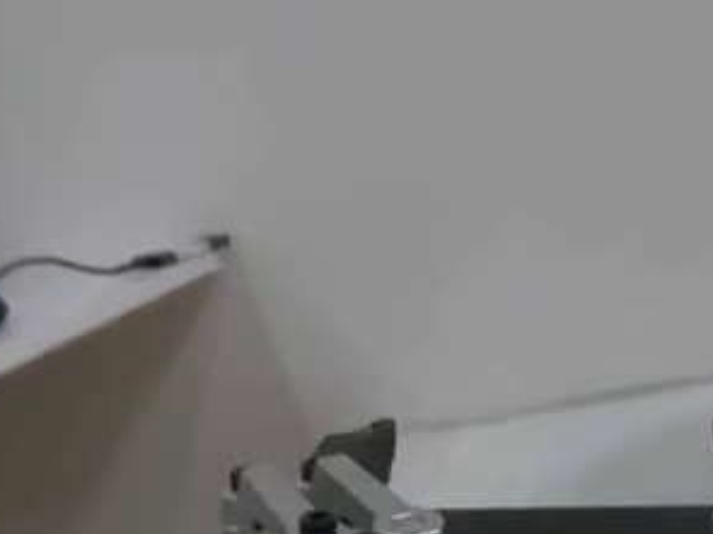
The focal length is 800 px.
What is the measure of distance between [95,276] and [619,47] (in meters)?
0.476

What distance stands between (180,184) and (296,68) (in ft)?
0.506

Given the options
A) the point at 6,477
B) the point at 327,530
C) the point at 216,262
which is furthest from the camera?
the point at 6,477

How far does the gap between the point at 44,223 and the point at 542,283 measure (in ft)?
1.547

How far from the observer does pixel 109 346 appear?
2.690 feet

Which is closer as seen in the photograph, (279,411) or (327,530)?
(327,530)

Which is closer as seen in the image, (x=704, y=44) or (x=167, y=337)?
(x=704, y=44)

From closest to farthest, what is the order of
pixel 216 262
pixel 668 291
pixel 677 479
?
pixel 677 479 → pixel 668 291 → pixel 216 262

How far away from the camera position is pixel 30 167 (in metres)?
0.804

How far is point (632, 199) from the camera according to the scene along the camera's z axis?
636mm

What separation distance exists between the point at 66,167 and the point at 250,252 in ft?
0.620

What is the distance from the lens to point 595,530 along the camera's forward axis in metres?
0.163

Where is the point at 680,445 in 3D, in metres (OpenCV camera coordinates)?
(0.241, 0.134, 0.562)

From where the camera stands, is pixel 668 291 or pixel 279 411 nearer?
pixel 668 291

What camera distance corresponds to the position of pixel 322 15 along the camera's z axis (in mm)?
684

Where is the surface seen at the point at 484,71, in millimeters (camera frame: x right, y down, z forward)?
(107, -163, 651)

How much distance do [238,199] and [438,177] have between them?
0.186m

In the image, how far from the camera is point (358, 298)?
73.3cm

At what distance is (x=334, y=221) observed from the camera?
28.48 inches

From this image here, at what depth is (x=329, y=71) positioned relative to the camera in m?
0.694

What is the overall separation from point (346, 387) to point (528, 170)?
26.5 cm

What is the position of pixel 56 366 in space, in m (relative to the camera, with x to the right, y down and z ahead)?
(-0.283, 0.095, 0.841)

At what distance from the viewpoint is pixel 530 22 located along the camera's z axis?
0.630 meters
